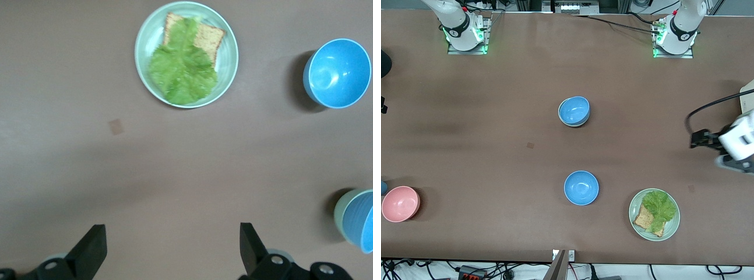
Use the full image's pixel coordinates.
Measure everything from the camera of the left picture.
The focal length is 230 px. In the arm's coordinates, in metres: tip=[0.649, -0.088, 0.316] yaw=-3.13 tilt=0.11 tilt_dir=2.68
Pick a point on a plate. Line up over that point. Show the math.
Plate: pixel (144, 58)
Spot straight below the gripper: (168, 151)
Error right in the picture ≈ -0.041 m
Error up in the picture ≈ 0.186 m
Picture right, in the arm's axes = (cos(yaw), sin(yaw)) = (cos(-3.13), sin(-3.13)) = (-1.000, -0.012)
Picture up, in the arm's axes = (-sin(yaw), cos(yaw)) = (0.012, -1.000)
Move = error right · picture right + error up · picture up = -0.041 · (-1.000, -0.012) + 0.186 · (0.012, -1.000) = (0.043, -0.186) m
New position = tip + move = (0.649, -0.088) + (0.043, -0.186) = (0.692, -0.274) m
Distance to move = √(0.043² + (-0.186)²) = 0.191 m
Lined up before moving (within 0.02 m)? 0.191 ≥ 0.02, so no
